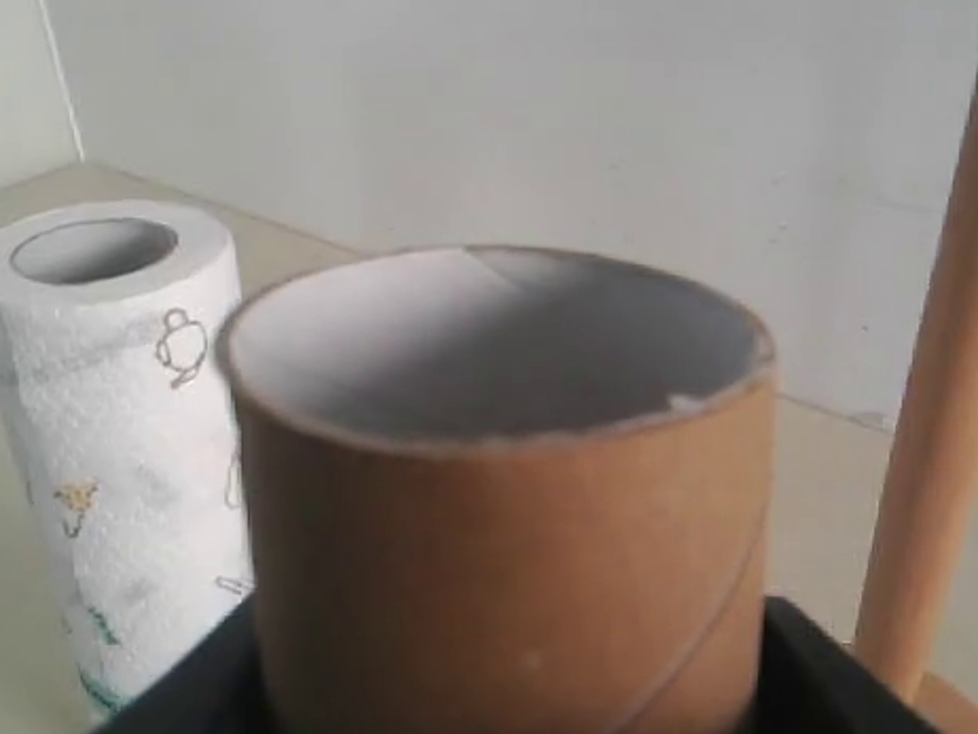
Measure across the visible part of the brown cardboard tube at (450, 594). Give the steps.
True span ≈ 4.4 cm
Edge pixels: (257, 594), (761, 594)
Span in the image = 761 - 257 = 504 px
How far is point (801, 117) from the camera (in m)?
0.592
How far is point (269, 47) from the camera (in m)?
0.822
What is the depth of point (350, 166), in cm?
83.1
